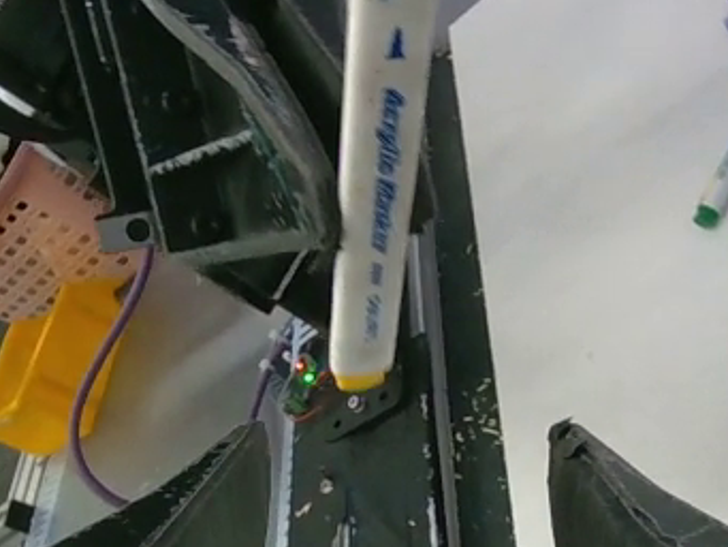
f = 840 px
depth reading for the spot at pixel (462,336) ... 51 centimeters.
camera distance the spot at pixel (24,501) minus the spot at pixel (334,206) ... 71 centimeters.
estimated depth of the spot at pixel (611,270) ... 43 centimeters.
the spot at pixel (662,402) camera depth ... 37 centimeters.
